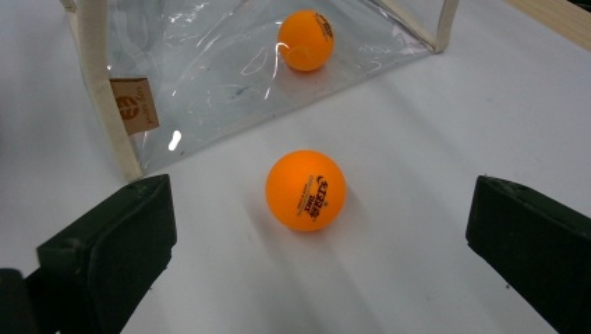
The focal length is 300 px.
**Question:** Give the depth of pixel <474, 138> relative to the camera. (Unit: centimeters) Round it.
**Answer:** 19 centimeters

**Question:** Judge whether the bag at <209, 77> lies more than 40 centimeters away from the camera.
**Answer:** no

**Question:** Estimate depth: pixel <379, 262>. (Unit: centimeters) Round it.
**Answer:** 15 centimeters

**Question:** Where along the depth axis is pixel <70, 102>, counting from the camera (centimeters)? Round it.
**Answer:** 21 centimeters

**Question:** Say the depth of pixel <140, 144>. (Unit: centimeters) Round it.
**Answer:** 19 centimeters

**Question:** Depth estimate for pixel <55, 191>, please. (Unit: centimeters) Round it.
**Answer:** 17 centimeters

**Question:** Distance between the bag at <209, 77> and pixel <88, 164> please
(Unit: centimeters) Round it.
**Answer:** 10 centimeters

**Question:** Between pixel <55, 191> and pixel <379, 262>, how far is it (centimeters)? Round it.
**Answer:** 19 centimeters

